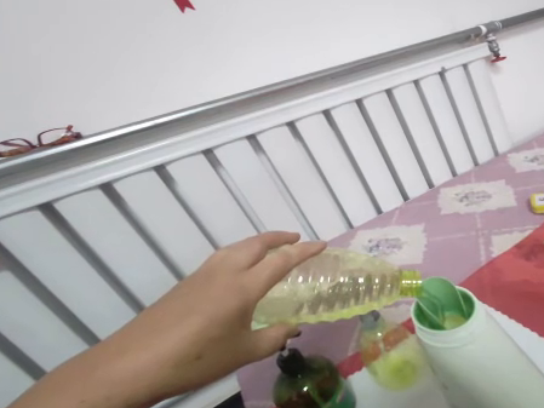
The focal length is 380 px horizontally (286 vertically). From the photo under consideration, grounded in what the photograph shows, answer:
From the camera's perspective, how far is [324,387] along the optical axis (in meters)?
0.56

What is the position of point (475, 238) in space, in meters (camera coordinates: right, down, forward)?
(0.429, 0.105, 0.760)

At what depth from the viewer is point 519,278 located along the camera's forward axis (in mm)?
609

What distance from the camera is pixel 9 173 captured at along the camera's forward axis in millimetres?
841

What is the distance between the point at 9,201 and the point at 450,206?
0.90m

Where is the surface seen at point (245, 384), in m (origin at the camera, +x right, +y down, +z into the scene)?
(-0.021, 0.363, 0.721)

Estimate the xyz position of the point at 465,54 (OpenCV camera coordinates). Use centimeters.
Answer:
(56.6, -58.4, 95.2)

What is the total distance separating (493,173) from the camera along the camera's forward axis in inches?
39.02

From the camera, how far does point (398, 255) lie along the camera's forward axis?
837mm

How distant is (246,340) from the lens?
0.28 m

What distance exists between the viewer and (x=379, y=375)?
574 mm

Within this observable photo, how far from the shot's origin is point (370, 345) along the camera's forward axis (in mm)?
555

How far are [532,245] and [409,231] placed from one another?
0.29 m

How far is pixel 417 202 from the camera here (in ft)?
3.32
